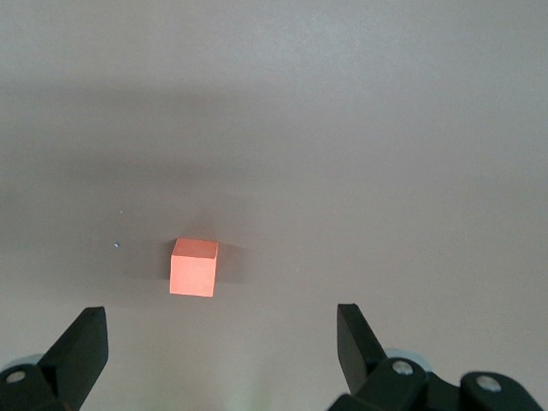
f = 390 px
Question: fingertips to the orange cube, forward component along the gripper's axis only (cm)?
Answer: The orange cube lies ahead of the gripper tips, along the gripper axis, by 37.0 centimeters.

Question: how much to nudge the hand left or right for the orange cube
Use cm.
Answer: In the left-right direction, the orange cube is displaced from the claw by 6.2 centimeters left.

